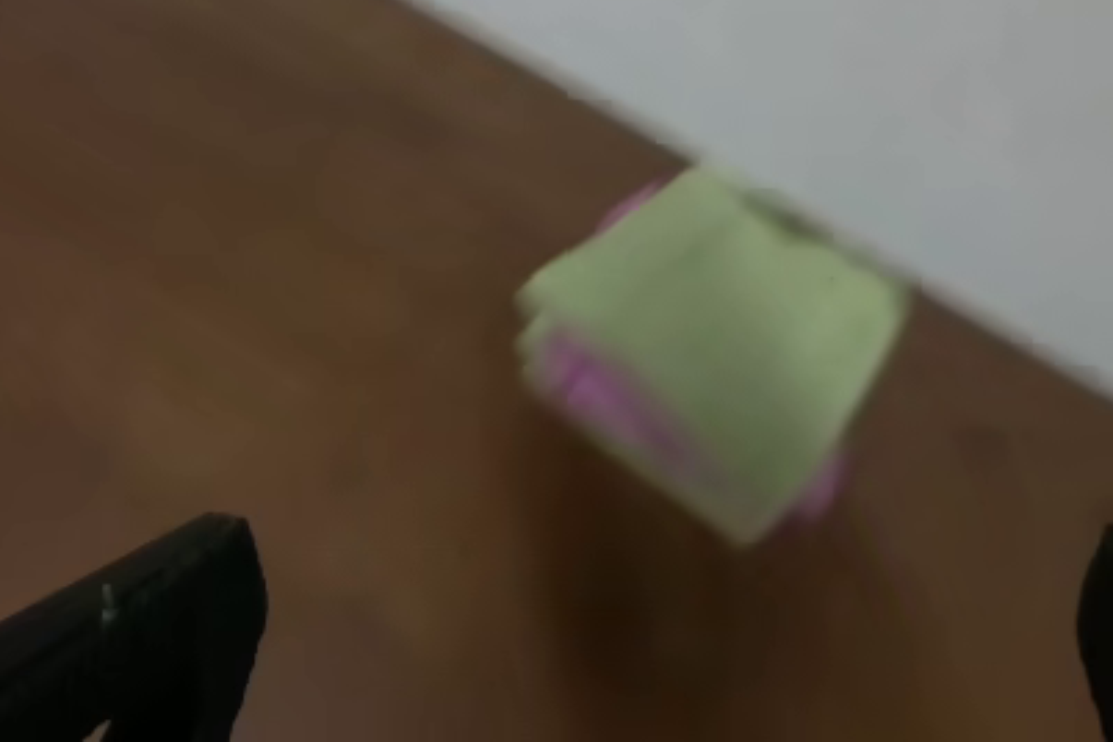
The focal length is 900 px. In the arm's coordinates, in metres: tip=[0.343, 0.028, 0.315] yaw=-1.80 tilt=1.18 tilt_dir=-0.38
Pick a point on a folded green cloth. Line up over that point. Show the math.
Folded green cloth: pixel (707, 347)
Where the gripper would land: below the image
Offset right in the image ≈ 0.117 m
Offset up in the image ≈ 0.217 m
Image right, in the arm's axes = (cos(yaw), sin(yaw)) = (cos(-1.80), sin(-1.80)) = (-0.227, -0.974)
Image up, in the arm's axes = (-sin(yaw), cos(yaw)) = (0.974, -0.227)
Move = offset right * image right + offset up * image up = 0.117 * (-0.227, -0.974) + 0.217 * (0.974, -0.227) = (0.185, -0.163) m
New position = tip + move = (0.343, 0.028) + (0.185, -0.163) = (0.528, -0.135) m
Length of the move = sqrt(0.185^2 + (-0.163)^2) = 0.247 m
Lined up already (within 0.02 m)? 0.247 >= 0.02, so no
